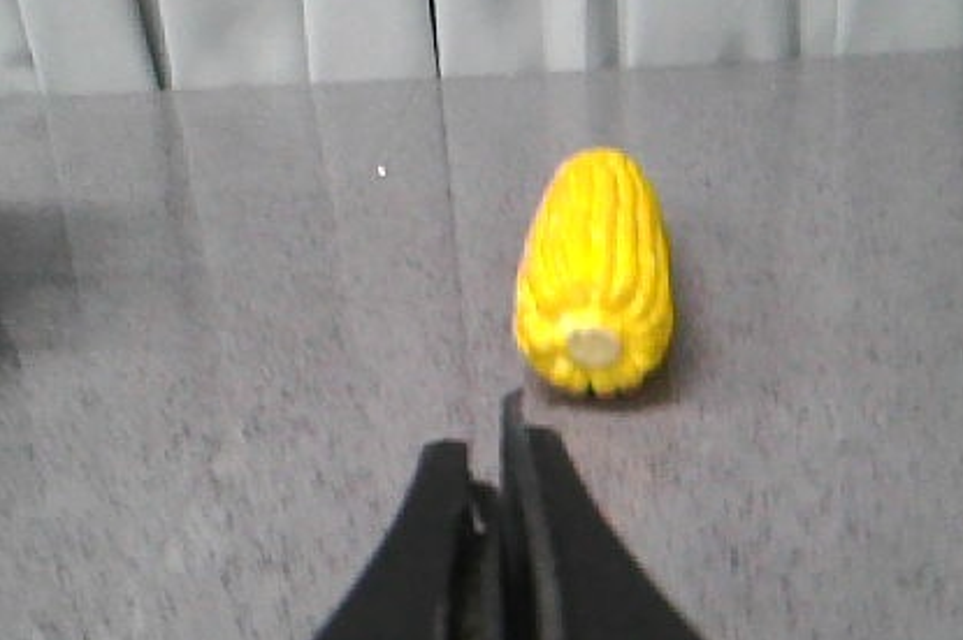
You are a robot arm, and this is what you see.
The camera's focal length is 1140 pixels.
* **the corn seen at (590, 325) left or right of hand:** right
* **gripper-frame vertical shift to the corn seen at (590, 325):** down by 8.3 centimetres
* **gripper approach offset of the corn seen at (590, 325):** 21.4 centimetres
